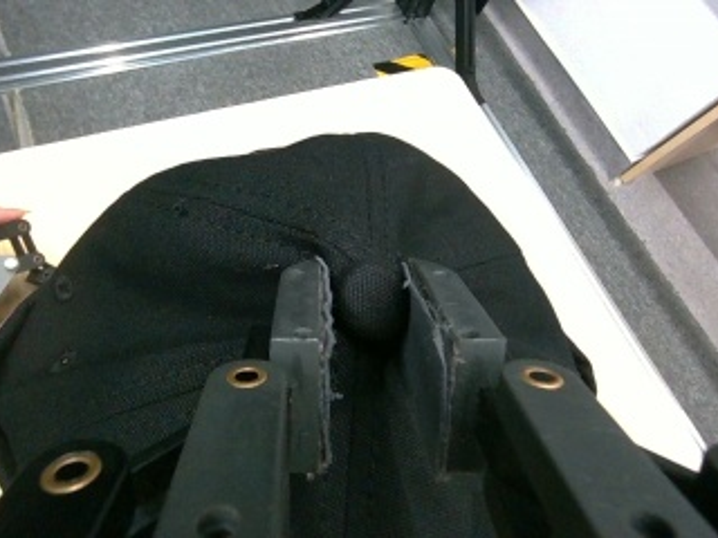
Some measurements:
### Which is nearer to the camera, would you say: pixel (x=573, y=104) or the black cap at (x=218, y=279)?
Closer: the black cap at (x=218, y=279)

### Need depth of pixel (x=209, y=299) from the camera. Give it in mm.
Looks like 124 mm.

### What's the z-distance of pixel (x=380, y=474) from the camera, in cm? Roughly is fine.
Approximately 10 cm.

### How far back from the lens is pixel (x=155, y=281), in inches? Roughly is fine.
Somewhere near 5 in.

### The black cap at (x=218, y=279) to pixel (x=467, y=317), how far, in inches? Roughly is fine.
Looks like 3 in.

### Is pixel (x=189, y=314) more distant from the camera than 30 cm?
No

